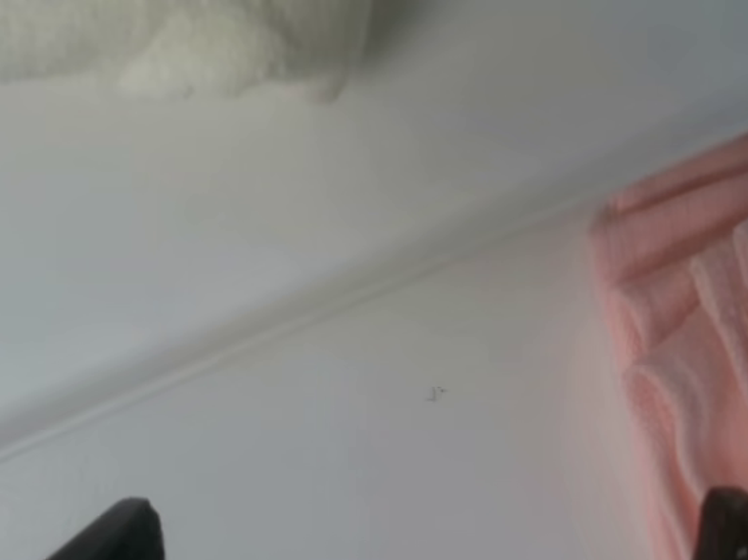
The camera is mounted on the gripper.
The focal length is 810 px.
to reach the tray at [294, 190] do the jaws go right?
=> No
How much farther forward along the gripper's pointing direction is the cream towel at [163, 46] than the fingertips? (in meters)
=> 0.028 meters ahead.
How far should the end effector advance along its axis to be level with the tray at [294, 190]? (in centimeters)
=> 7.2 centimeters or so.
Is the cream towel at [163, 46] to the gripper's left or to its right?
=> From what I can see, left.
